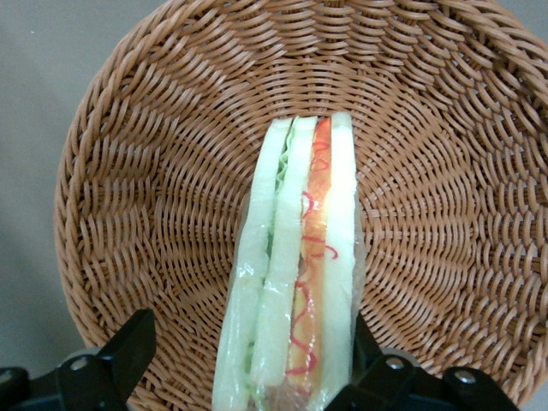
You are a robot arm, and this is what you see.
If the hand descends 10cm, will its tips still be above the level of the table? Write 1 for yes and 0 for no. 0
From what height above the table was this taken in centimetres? 23.1cm
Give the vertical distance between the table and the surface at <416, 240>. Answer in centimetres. 1.6cm
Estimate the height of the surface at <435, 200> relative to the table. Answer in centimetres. 1.9cm
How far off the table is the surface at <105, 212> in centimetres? 3.6cm
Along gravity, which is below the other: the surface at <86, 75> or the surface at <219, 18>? the surface at <86, 75>
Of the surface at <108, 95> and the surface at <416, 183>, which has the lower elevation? the surface at <416, 183>
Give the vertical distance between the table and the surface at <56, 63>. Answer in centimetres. 0.0cm
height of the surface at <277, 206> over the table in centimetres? 7.8cm
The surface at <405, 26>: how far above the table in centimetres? 4.0cm
